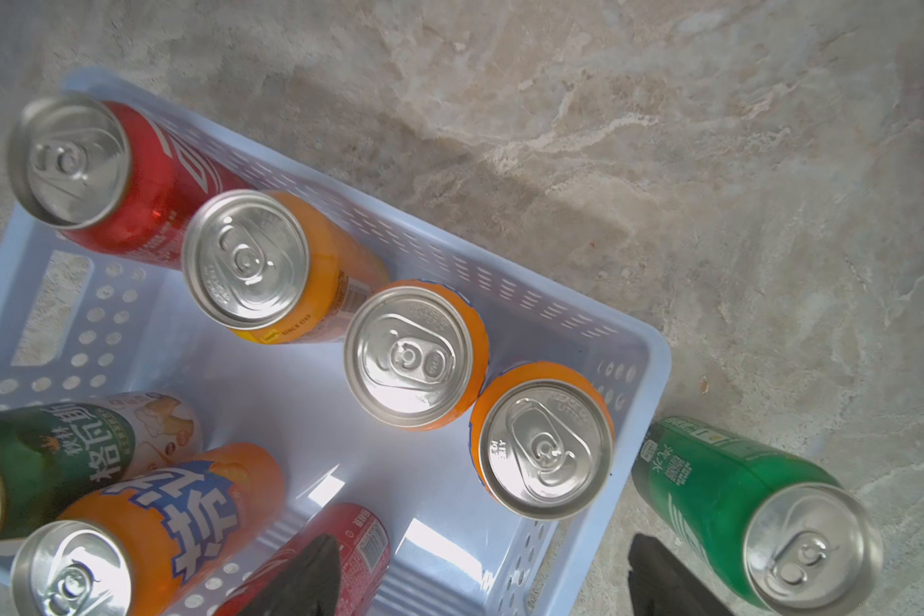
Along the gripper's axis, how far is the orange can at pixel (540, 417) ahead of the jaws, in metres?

Roughly 0.06 m

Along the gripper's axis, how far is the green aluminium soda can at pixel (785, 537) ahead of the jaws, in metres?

Roughly 0.04 m

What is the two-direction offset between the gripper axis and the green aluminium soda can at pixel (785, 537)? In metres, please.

Right by 0.12 m; down by 0.05 m

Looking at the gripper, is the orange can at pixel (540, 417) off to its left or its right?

Right

